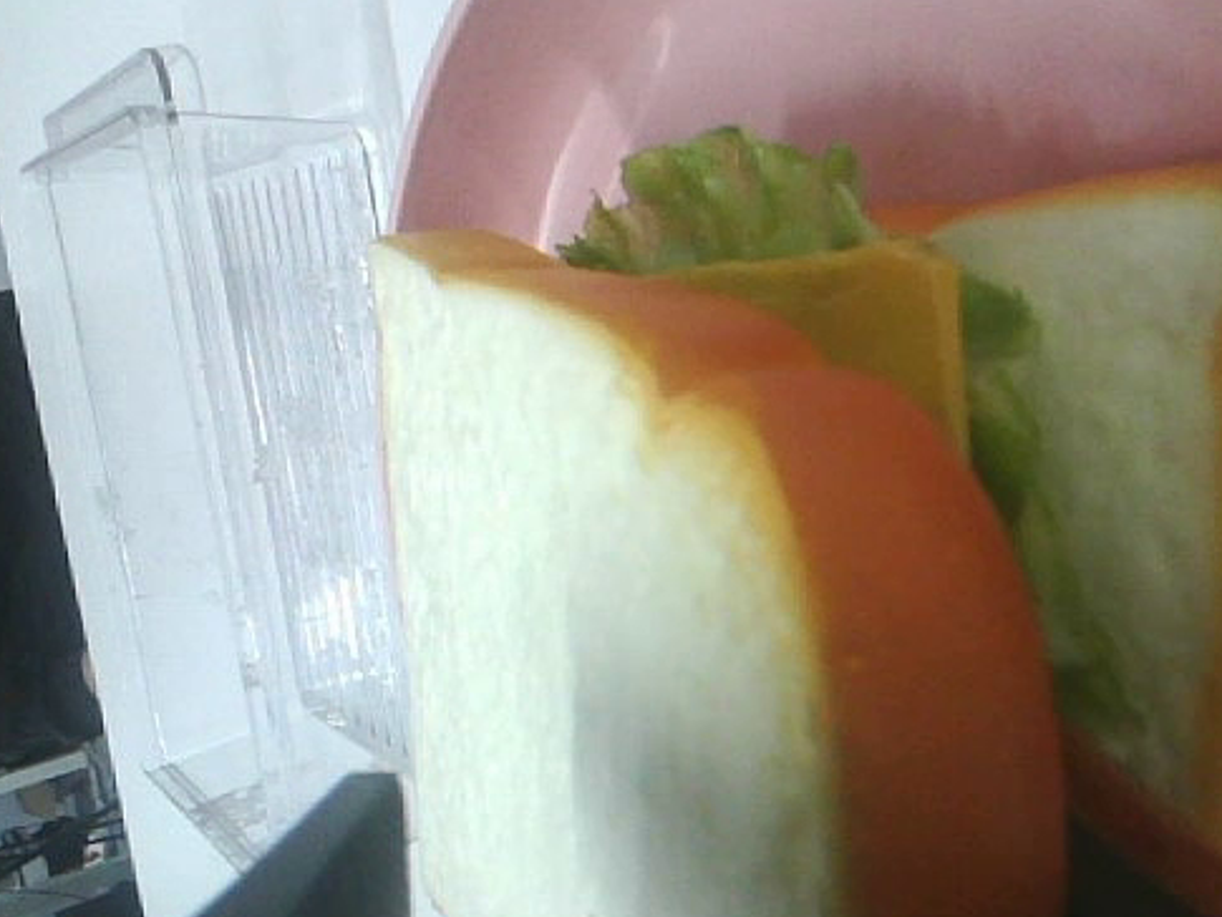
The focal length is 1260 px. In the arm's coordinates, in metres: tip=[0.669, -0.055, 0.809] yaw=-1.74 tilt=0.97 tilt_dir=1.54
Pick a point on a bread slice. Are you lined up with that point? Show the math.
Bread slice: at (736, 736)
Spot straight below the gripper: (652, 854)
Offset right in the picture: about 0.019 m
Offset up in the picture: about 0.028 m
Picture right, in the arm's axes = (cos(yaw), sin(yaw)) = (cos(-1.74), sin(-1.74)) = (-0.168, -0.986)
Picture up, in the arm's axes = (-sin(yaw), cos(yaw)) = (0.986, -0.168)
Move = offset right * picture right + offset up * picture up = 0.019 * (-0.168, -0.986) + 0.028 * (0.986, -0.168) = (0.024, -0.023) m
Goal = tip + move = (0.669, -0.055) + (0.024, -0.023) = (0.693, -0.078) m
Length of the move = sqrt(0.024^2 + (-0.023)^2) = 0.033 m
Lined up (within 0.02 m)? 0.033 >= 0.02, so no
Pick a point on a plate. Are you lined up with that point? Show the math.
Plate: at (983, 81)
Spot straight below the gripper: (652, 854)
Offset right in the picture: about -0.025 m, ignoring height (the point only appears right of the landing spot because of the viewpoint)
Offset up in the picture: about 0.063 m
Picture right, in the arm's axes = (cos(yaw), sin(yaw)) = (cos(-1.74), sin(-1.74)) = (-0.168, -0.986)
Picture up, in the arm's axes = (-sin(yaw), cos(yaw)) = (0.986, -0.168)
Move = offset right * picture right + offset up * picture up = -0.025 * (-0.168, -0.986) + 0.063 * (0.986, -0.168) = (0.066, 0.014) m
Goal = tip + move = (0.669, -0.055) + (0.066, 0.014) = (0.735, -0.041) m
Length of the move = sqrt(0.066^2 + 0.014^2) = 0.067 m
Lined up (within 0.02 m)? 0.067 >= 0.02, so no
